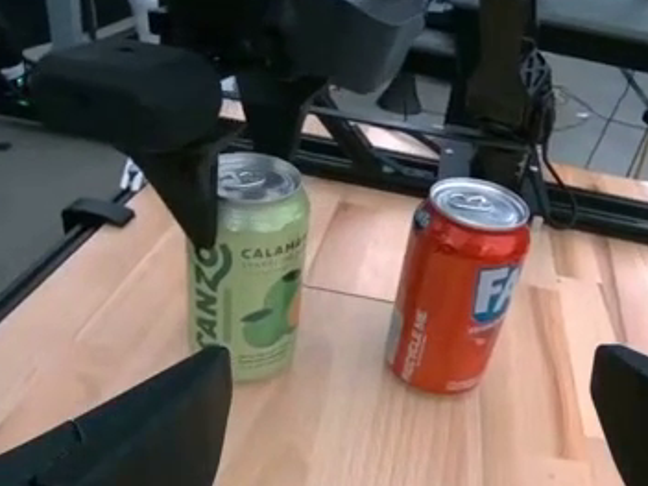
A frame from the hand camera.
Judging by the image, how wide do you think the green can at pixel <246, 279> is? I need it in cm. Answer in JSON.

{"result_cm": 5.8}

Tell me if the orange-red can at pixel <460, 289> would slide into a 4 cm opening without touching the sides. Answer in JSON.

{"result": false}

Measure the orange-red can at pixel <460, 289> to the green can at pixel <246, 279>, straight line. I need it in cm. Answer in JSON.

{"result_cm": 11.1}

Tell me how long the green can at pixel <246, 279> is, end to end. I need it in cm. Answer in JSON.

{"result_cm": 12.5}

